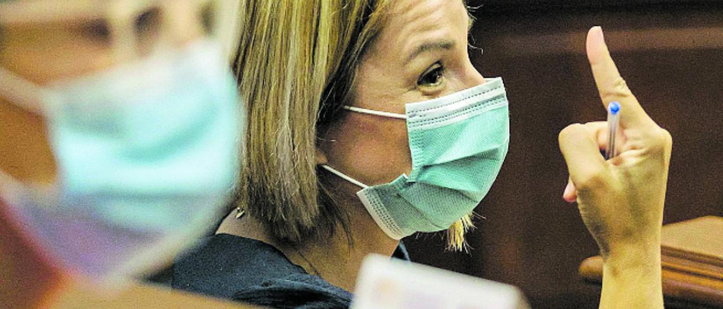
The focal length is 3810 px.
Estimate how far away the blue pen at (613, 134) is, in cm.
333.1
